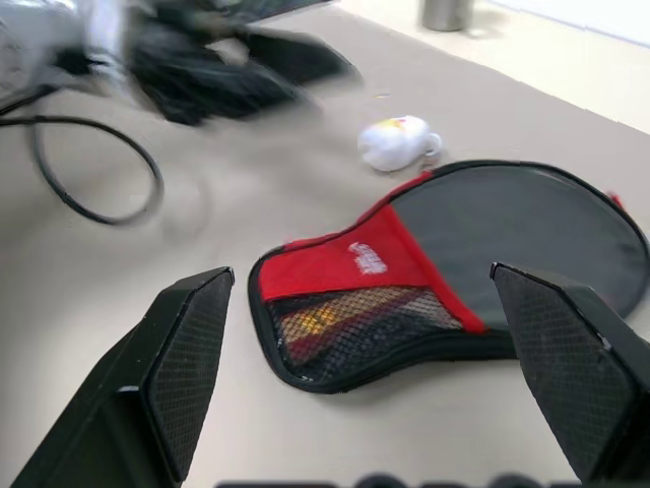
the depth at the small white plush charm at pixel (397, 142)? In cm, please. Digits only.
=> 34
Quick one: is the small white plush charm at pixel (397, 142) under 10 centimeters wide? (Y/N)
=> Y
